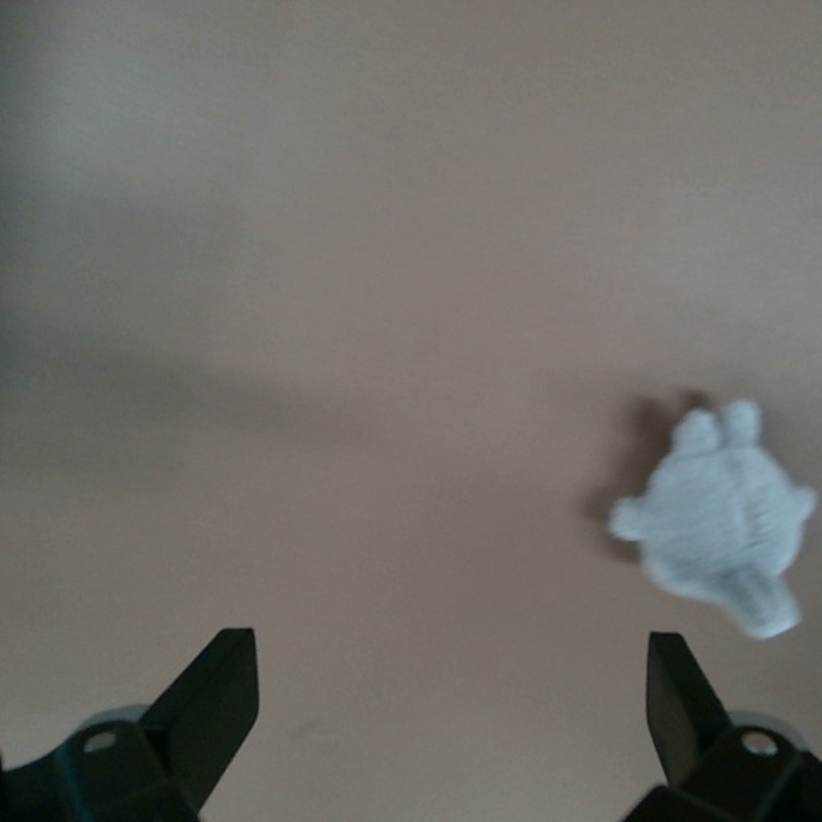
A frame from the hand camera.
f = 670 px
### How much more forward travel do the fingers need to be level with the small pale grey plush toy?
I'd say 19.2 cm.

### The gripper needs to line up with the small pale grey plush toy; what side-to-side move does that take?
Around 13.1 cm to the right.

